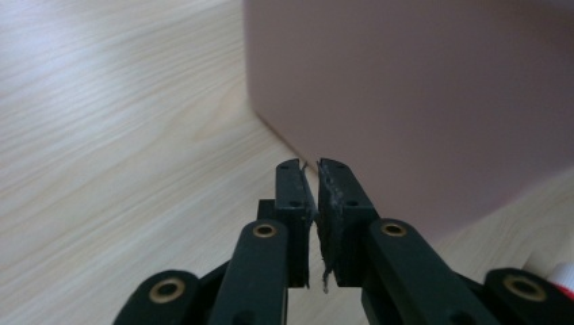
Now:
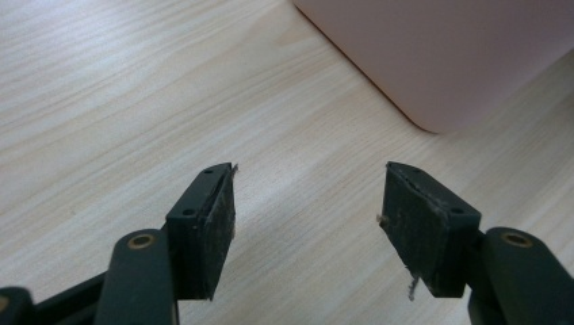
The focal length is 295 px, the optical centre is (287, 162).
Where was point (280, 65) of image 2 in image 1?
[192, 168]
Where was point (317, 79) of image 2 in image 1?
[229, 181]
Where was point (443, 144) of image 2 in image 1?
hidden
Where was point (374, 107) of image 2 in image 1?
hidden
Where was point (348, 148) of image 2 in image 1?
hidden
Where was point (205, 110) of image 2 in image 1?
[102, 223]
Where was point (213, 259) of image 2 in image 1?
on the gripper
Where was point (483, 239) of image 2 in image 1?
on the gripper
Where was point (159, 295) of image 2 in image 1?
on the gripper
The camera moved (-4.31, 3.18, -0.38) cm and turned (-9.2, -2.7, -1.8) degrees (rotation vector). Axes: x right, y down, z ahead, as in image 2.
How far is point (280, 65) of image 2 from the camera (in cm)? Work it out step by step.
In image 1: (192, 168)
Lens distortion: small
With the camera's turn undone = (192, 168) rotated by (9.2, 2.7, 1.8) degrees = (207, 118)
Shift in x = 207 - 280 = -73 px
Pixels from centre = 207 - 287 = -80 px
Depth = (focal length × move right - pixels from centre × move ahead) / shift = (295 × (-4.31) - (-80) × (-0.38)) / (-73) = (-1271.45 - 30.4) / (-73) = -1301.85 / (-73) = 17.8 cm
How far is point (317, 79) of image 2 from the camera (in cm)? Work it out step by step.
In image 1: (229, 181)
Lens distortion: small
With the camera's turn undone = (229, 181) rotated by (9.2, 2.7, 1.8) degrees = (243, 132)
Shift in x = 243 - 317 = -74 px
Pixels from centre = 243 - 287 = -44 px
Depth = (focal length × move right - pixels from centre × move ahead) / shift = (295 × (-4.31) - (-44) × (-0.38)) / (-74) = (-1271.45 - 16.72) / (-74) = -1288.17 / (-74) = 17.4 cm
